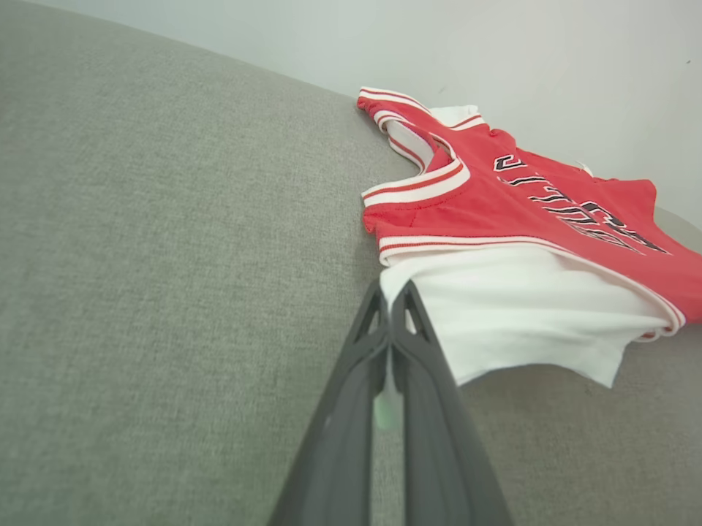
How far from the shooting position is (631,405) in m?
0.20

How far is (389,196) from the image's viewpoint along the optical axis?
0.738ft

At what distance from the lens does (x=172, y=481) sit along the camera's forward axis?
0.12m

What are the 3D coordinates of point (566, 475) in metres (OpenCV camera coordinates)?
(0.102, 0.102, 0.163)

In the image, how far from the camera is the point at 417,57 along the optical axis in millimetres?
525

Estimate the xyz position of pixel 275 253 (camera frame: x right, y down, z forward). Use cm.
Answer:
(-3.8, -0.5, 18.7)

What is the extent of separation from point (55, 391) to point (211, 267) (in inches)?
2.76

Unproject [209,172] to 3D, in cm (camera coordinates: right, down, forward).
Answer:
(-8.1, -5.2, 21.3)

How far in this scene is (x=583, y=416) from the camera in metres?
0.18

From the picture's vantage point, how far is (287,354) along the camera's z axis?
15.6 centimetres

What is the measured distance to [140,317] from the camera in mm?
150

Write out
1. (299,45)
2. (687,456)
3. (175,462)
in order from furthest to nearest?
(299,45), (687,456), (175,462)

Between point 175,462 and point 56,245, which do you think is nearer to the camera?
point 175,462

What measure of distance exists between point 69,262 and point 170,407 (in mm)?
76

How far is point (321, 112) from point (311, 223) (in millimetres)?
154

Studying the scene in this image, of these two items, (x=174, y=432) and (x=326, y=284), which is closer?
(x=174, y=432)

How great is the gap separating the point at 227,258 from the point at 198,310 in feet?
0.10

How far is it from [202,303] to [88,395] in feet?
0.16

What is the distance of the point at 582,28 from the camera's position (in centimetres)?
50.0

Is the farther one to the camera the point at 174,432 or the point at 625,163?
the point at 625,163

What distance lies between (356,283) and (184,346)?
0.272ft

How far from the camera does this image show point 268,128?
264 mm

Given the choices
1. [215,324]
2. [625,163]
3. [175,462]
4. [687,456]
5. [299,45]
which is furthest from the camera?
[625,163]
